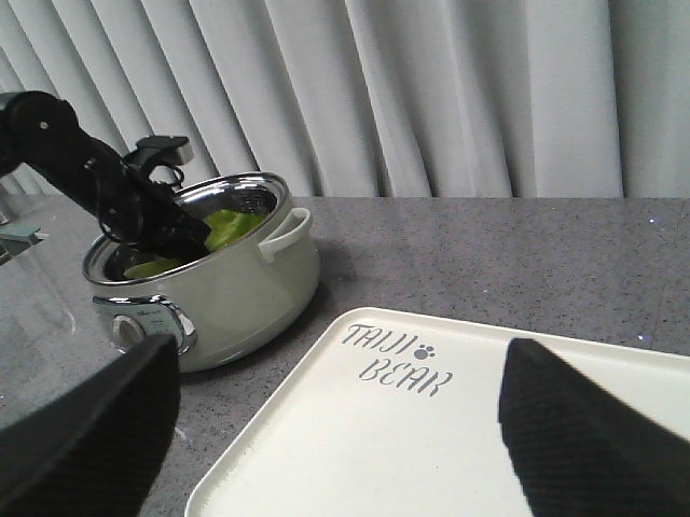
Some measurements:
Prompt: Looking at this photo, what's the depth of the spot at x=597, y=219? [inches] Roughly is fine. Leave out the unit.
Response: 25

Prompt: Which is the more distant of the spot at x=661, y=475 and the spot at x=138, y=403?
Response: spot at x=138, y=403

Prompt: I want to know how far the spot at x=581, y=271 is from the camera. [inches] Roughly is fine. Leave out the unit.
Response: 22

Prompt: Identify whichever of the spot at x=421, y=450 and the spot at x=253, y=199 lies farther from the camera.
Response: spot at x=253, y=199

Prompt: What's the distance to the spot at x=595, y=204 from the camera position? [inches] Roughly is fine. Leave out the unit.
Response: 26

